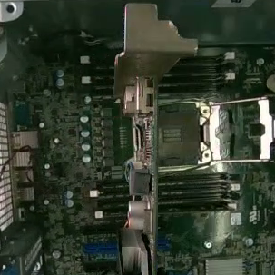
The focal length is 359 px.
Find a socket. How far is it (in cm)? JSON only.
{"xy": [181, 128], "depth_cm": 37.9}
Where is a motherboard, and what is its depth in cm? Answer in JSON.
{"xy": [58, 139], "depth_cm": 36.5}
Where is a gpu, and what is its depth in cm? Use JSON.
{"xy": [140, 229], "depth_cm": 15.5}
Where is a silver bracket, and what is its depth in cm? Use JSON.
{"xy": [150, 44], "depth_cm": 11.9}
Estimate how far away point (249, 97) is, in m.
0.383
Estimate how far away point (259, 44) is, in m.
0.377
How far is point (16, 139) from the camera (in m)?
0.342
